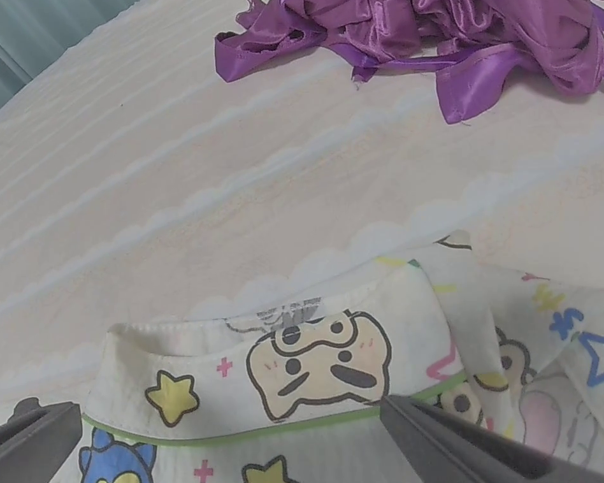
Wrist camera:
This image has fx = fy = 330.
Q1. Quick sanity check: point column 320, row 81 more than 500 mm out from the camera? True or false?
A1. false

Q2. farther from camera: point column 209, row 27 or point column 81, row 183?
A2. point column 209, row 27

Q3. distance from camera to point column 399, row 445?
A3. 84 mm

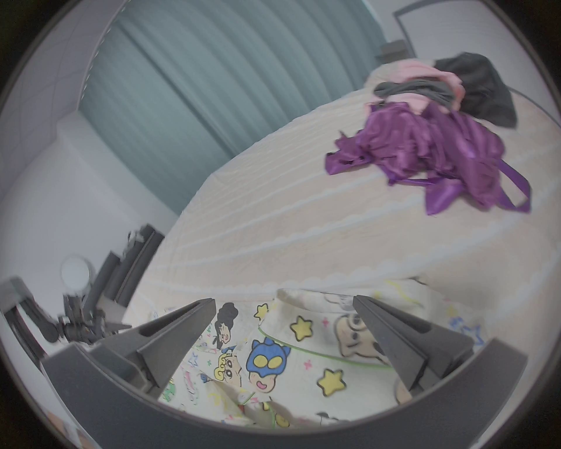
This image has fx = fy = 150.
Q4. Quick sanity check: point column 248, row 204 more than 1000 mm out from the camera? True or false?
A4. false

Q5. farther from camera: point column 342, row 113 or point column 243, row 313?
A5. point column 342, row 113

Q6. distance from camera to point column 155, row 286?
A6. 451 mm

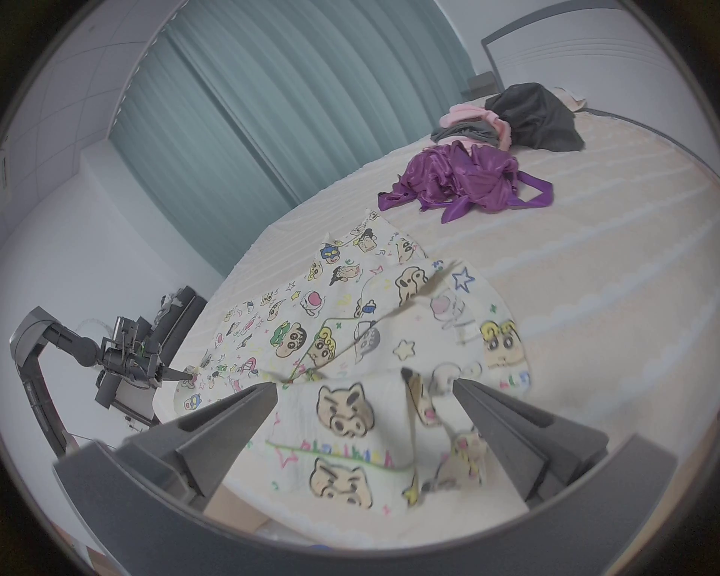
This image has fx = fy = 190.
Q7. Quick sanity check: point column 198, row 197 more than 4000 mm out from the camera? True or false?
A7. false

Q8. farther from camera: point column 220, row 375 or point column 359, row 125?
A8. point column 359, row 125

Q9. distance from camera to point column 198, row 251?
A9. 2038 mm

